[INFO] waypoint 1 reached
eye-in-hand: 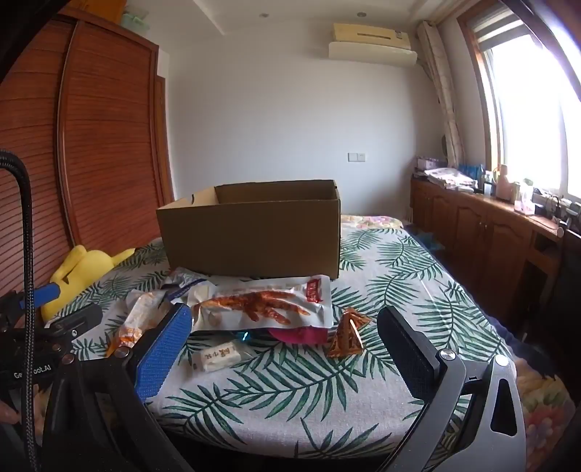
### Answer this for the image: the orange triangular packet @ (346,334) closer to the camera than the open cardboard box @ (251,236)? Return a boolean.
true

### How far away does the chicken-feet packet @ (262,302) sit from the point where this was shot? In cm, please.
22.8 cm

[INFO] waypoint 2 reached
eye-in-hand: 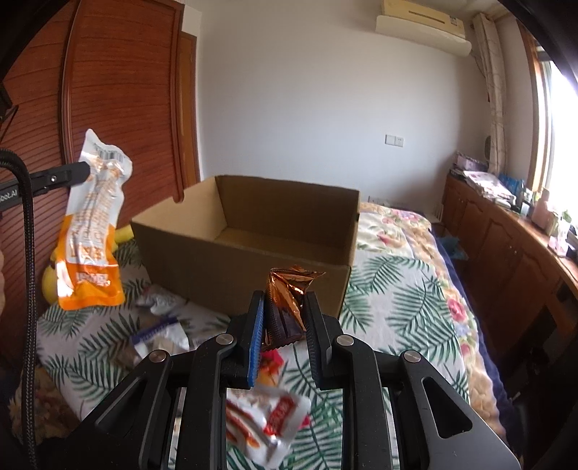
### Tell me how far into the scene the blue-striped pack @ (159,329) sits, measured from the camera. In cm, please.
21.9 cm

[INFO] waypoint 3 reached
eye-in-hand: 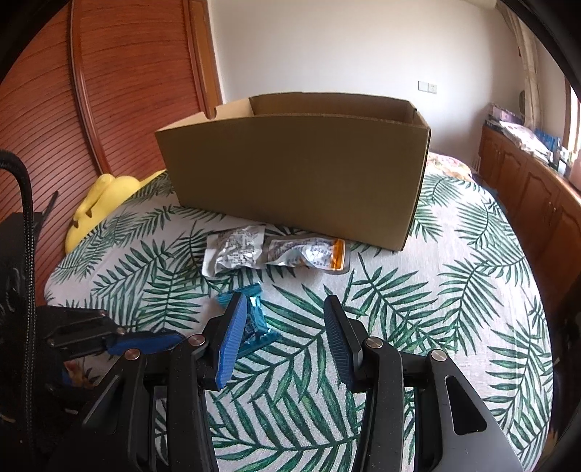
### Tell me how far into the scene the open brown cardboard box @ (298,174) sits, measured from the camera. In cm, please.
19.1 cm

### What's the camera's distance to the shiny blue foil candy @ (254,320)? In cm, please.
15.2 cm

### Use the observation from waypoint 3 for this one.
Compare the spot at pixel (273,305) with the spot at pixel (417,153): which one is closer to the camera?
the spot at pixel (417,153)

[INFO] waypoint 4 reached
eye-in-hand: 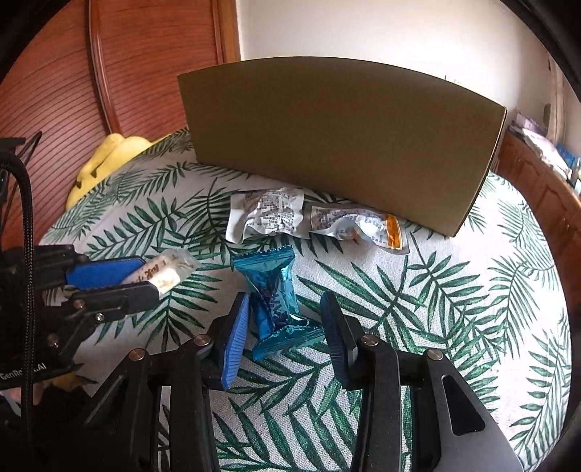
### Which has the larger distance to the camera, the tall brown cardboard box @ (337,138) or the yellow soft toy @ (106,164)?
the yellow soft toy

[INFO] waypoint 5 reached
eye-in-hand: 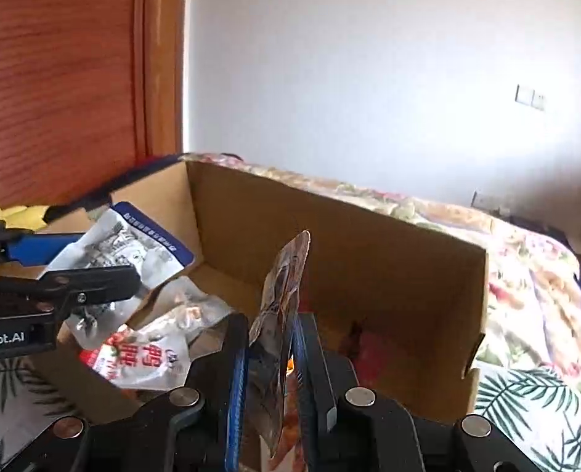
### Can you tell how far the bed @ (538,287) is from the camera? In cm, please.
88.0 cm

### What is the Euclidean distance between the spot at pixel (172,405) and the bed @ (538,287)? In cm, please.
108.1 cm

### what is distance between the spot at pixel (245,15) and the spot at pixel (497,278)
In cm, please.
180.8 cm

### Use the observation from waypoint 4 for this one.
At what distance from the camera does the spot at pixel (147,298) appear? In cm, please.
10.6 cm

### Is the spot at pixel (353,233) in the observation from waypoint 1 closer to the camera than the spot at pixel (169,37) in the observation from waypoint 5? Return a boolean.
true

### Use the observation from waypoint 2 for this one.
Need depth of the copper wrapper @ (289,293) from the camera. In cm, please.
11.3 cm

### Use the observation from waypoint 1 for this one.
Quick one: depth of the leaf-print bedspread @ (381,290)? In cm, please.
29.1 cm

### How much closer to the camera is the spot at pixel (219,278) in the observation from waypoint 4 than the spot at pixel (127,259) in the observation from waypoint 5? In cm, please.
5.8 cm

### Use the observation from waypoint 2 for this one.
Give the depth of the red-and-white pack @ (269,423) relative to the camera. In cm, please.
13.6 cm

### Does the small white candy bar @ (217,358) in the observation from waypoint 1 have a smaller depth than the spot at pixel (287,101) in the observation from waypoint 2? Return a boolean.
true

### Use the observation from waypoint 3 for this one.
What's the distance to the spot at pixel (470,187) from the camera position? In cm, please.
28.2 cm

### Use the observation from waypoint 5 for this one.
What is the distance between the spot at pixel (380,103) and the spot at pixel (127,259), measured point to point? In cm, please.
185.2 cm

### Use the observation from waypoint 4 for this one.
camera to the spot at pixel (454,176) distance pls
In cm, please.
12.3 cm

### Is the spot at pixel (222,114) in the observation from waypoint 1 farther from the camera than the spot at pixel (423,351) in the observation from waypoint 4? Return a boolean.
true

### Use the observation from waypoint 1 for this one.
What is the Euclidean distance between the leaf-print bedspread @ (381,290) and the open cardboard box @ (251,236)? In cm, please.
20.4 cm

